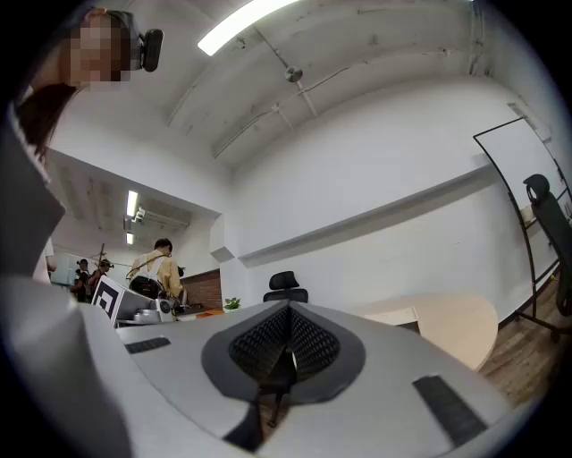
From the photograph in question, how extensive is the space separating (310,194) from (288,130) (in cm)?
126.4

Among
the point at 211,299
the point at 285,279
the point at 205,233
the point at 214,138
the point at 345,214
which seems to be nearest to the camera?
the point at 345,214

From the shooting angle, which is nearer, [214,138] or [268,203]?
[268,203]

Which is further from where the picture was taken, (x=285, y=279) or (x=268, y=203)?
(x=268, y=203)

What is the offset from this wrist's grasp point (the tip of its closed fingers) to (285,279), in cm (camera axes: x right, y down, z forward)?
(-2.5, 46.6, 126.1)

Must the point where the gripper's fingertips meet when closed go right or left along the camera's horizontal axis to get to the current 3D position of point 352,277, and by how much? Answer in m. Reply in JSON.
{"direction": "right", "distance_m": 0.572}

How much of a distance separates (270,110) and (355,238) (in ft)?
6.220

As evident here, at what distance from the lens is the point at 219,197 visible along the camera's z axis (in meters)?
1.922

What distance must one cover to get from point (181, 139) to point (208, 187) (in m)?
0.918

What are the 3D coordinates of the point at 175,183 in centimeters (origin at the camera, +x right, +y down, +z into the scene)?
(-143.1, -58.7, 136.5)

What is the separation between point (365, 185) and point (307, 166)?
679mm

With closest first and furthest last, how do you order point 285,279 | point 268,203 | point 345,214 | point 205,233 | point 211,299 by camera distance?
point 345,214
point 285,279
point 268,203
point 211,299
point 205,233

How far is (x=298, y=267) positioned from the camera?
1.401m

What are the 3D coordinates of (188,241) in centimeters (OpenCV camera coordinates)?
(-268.8, 31.6, 311.7)

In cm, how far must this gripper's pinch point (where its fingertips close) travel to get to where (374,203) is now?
115.0

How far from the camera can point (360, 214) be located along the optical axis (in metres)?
1.040

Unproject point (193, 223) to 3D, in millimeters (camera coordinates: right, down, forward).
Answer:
(-2519, -185, 3141)

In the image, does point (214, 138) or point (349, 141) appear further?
point (214, 138)

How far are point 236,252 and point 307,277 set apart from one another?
3.313ft

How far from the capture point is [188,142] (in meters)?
1.612

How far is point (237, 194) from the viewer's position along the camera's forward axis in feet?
6.812

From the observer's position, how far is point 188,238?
10.395ft

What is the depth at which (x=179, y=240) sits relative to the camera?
3.645 m

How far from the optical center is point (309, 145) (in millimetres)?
1486

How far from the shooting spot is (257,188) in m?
1.815

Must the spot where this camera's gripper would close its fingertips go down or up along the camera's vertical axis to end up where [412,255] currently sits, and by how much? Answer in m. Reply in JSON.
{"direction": "down", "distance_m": 0.151}

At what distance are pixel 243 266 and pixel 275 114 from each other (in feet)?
7.152
